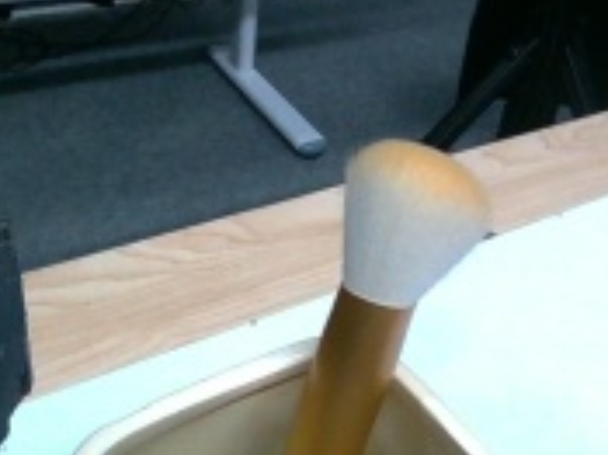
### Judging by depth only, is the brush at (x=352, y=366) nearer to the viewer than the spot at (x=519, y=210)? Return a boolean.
True

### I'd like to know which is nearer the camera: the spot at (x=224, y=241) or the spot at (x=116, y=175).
spot at (x=224, y=241)

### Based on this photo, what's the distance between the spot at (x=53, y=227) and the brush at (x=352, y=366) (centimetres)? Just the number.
128.1

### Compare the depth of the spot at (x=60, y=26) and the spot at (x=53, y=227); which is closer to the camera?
spot at (x=53, y=227)

